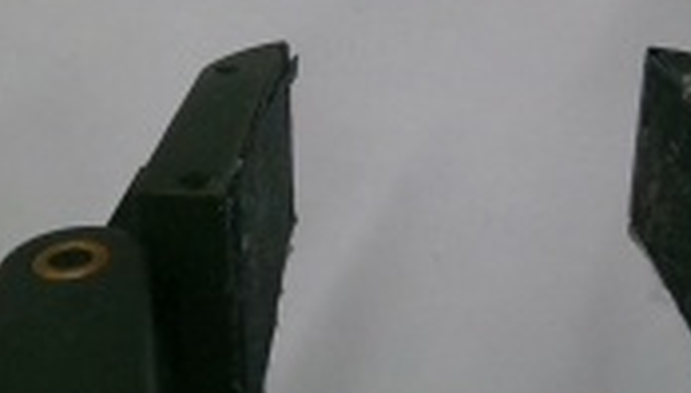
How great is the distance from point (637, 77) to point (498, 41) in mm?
35

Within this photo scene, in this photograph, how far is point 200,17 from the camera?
188mm

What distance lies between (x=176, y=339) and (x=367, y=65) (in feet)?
0.391

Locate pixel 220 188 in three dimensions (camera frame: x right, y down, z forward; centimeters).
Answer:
(-1.1, -0.1, 7.7)

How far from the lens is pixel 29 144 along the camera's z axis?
0.560 ft

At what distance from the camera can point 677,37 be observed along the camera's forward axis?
8.15 inches

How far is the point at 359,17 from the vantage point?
7.65 inches

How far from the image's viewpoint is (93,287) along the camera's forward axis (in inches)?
2.81

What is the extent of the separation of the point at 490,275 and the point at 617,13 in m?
0.078

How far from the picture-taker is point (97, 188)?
0.555 feet

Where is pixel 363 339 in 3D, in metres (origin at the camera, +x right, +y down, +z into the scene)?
(0.004, 0.027, 0.167)

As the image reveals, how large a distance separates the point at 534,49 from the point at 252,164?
128 millimetres

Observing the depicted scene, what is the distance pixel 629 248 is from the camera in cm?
18.4

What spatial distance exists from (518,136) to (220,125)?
11.3 cm

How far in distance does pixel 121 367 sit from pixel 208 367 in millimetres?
18

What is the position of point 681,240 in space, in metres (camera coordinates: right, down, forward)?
(0.037, 0.005, 0.093)

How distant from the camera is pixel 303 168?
7.01 inches

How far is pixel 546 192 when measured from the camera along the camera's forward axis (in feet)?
0.607
